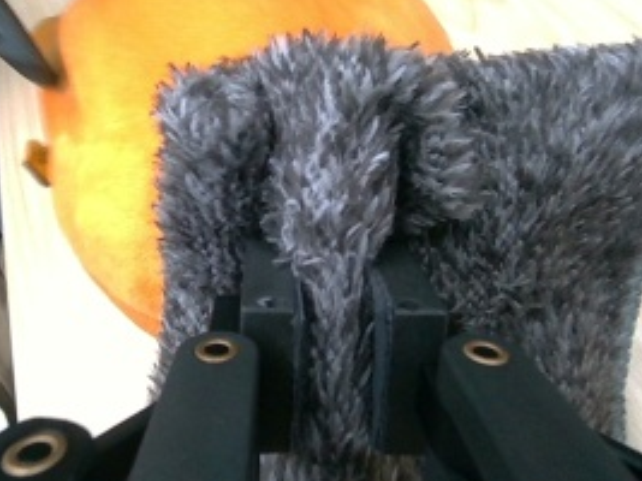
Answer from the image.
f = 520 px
Prompt: Compare the surface at (318, 90) with the surface at (8, 412): which one is closer to the camera?
Response: The surface at (318, 90) sits closer.

Prompt: Tell me the distance between the camera and the surface at (304, 436).
Response: Maybe 0.079 m.

Prompt: From where this photo was taken, how far away is the surface at (453, 162)?
Response: Roughly 0.082 m from the viewpoint.

Prompt: How far from the camera would you say the surface at (321, 133) is?
Response: Somewhere near 0.076 m.

Prompt: Depth of the surface at (335, 150) from the viewer?
Response: About 0.076 m from the camera.

Prompt: Estimate the distance between the camera and the surface at (547, 10).
Response: About 0.245 m.

